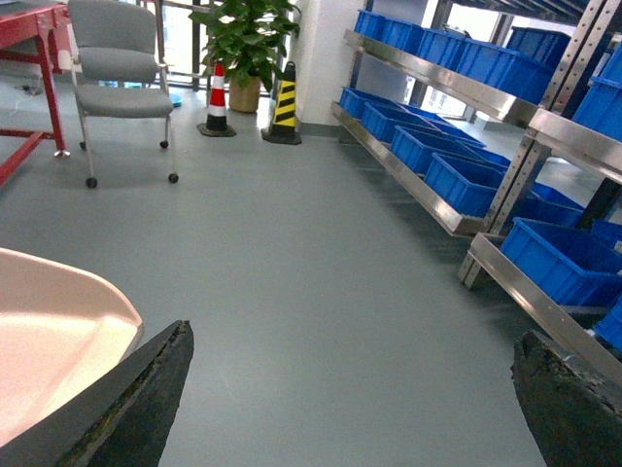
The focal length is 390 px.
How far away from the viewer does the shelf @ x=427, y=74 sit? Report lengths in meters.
2.138m from the camera.

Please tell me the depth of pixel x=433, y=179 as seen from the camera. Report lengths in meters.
2.142m.

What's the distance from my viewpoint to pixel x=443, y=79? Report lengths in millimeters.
The depth is 2007mm.

